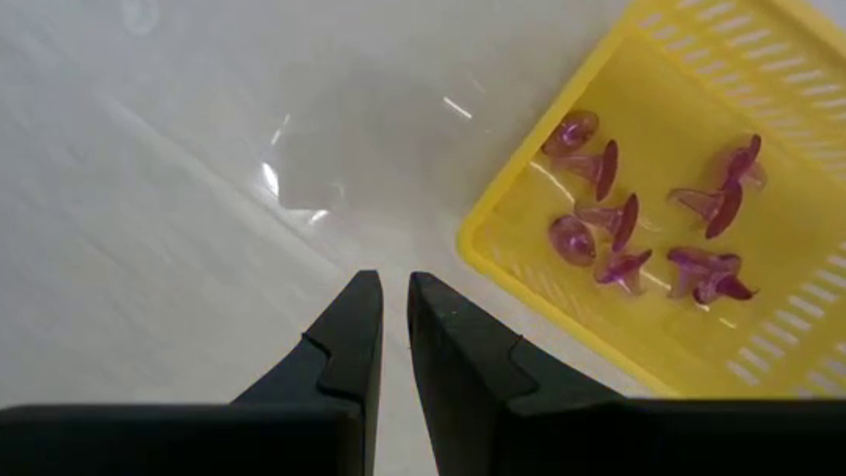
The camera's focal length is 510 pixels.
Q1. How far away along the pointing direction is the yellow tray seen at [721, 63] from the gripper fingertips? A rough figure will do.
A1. ~9cm

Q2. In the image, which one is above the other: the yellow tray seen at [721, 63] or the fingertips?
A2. the yellow tray seen at [721, 63]

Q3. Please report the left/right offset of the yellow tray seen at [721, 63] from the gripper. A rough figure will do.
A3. right: 12cm

